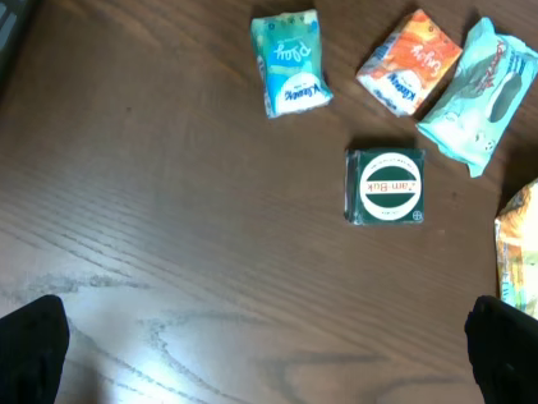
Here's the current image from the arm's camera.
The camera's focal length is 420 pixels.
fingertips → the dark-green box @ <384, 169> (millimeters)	267
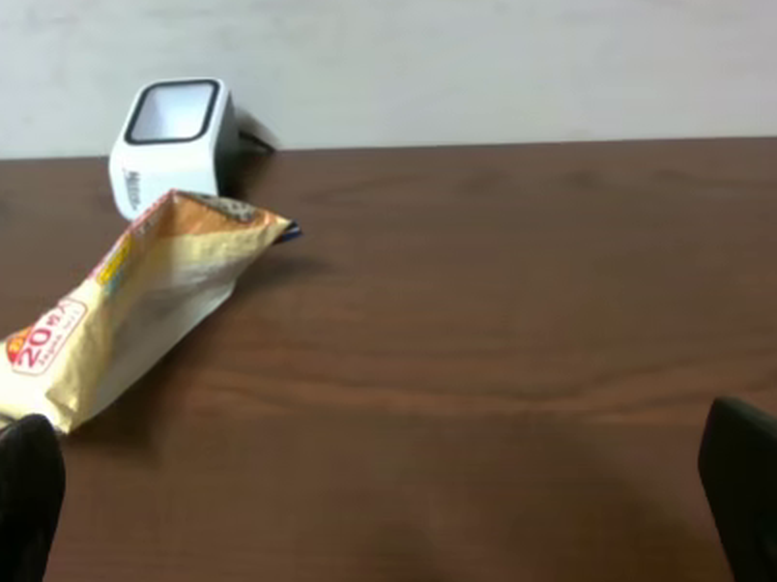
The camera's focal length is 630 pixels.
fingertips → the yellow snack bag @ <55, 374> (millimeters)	231
